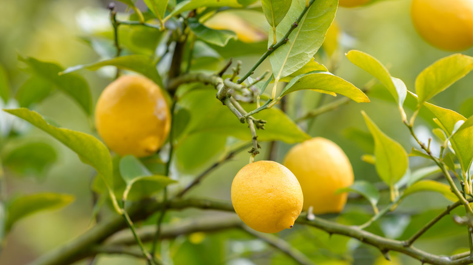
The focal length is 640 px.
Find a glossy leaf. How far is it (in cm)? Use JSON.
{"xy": [231, 125], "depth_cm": 54.6}
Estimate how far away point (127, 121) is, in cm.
51.9
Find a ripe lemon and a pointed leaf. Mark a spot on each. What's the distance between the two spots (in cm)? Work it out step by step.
Ripe lemon: at (133, 116), depth: about 51.9 cm
Pointed leaf: at (73, 141), depth: about 48.2 cm
Offset across the image: about 4.3 cm
Depth offset = 51.9 - 48.2 = 3.7 cm
Straight-line distance = sqrt(offset across the image^2 + depth offset^2) = sqrt(4.3^2 + 3.7^2) = 5.7 cm
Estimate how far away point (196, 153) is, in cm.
70.3
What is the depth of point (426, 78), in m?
0.420
